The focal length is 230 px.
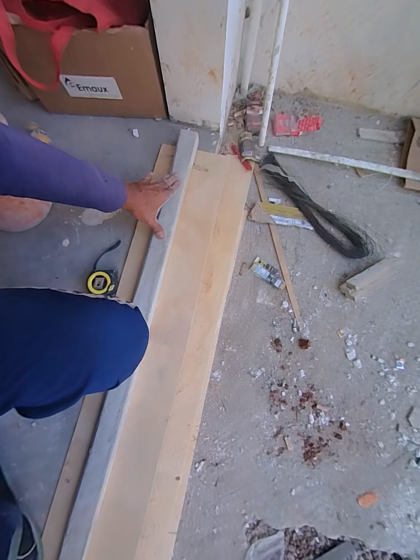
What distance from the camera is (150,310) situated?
1.838 feet

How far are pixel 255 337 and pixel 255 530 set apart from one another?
47.2cm

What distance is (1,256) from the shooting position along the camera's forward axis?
2.029 ft

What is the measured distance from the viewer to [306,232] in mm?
729

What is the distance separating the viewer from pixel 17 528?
0.448 m

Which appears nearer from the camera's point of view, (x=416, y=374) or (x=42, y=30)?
(x=42, y=30)

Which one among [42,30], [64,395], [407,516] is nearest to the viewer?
[64,395]

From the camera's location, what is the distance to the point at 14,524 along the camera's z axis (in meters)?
0.442

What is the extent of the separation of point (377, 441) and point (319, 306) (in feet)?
1.238

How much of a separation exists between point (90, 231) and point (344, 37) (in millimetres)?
902

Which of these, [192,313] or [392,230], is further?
[392,230]

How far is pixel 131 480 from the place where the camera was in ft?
1.701

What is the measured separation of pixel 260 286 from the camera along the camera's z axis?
2.272ft

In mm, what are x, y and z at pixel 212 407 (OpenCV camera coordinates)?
(7, 345, 623)

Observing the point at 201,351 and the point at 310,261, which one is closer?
the point at 201,351

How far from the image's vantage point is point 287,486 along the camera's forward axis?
1.910 feet

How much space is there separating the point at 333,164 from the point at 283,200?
21.8cm

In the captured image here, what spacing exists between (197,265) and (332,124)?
71.0cm

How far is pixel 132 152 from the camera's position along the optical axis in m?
0.698

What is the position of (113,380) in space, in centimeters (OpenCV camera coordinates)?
(-11.8, 12.3, 28.1)

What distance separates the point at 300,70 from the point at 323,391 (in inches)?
39.20

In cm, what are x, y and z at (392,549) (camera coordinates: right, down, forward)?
(45.2, 66.8, 56.8)

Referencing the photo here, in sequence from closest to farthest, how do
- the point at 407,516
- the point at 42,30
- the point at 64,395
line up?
the point at 64,395 → the point at 42,30 → the point at 407,516
